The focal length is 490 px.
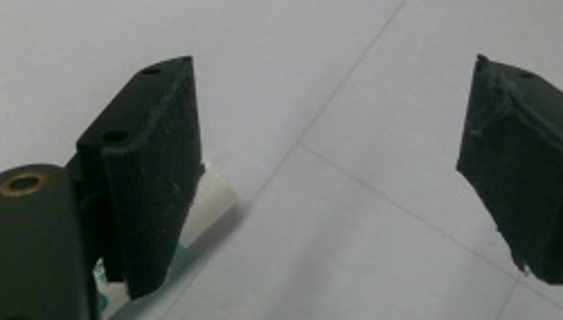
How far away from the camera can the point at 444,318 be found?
16.2 centimetres

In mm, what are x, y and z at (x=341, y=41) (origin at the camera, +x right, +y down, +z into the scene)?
(26, -50, 206)

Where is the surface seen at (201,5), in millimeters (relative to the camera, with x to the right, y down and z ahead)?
(-36, -70, 220)

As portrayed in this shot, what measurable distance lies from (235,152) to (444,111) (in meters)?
0.08

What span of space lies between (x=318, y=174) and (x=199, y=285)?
2.30 inches

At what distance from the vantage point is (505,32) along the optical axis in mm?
199

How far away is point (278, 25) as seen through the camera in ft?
0.70

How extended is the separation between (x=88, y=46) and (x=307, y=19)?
0.320ft

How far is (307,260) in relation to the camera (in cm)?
17.4

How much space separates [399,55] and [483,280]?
0.308 ft

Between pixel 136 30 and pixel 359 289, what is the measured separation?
14.6 centimetres

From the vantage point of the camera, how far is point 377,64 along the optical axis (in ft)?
0.66

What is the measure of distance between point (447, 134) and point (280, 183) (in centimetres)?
6.7

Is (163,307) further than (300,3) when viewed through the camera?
No

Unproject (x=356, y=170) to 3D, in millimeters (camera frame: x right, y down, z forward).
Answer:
(29, 4, 184)

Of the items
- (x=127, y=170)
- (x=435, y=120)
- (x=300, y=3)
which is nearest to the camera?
(x=127, y=170)

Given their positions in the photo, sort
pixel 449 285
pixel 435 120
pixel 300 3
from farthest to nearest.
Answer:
pixel 300 3 > pixel 435 120 > pixel 449 285

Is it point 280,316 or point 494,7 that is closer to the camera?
point 280,316

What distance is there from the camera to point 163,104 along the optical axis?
8.3 cm

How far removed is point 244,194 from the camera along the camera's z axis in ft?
0.61

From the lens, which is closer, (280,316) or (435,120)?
(280,316)

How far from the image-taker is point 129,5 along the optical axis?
0.738ft

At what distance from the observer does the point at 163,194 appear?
0.08 metres
